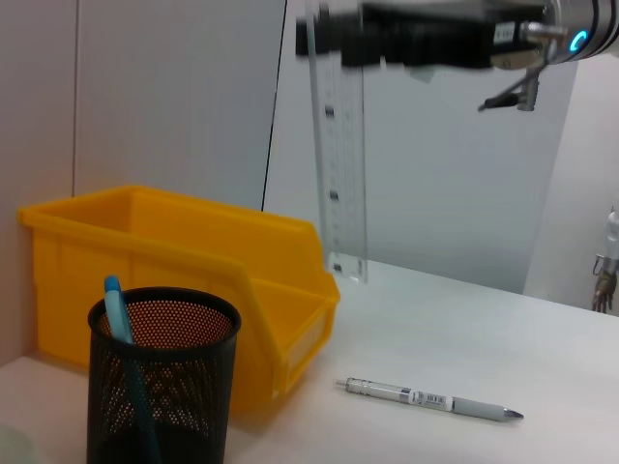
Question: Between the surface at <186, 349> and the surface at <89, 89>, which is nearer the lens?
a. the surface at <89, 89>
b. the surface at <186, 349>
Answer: b

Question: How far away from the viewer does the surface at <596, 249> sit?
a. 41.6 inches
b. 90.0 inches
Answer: b

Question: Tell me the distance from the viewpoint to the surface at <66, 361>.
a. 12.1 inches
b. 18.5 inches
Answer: b

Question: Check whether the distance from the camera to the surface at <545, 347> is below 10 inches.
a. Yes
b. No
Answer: b

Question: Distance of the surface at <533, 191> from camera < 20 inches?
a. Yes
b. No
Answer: b

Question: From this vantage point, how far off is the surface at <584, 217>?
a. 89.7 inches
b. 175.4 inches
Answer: a

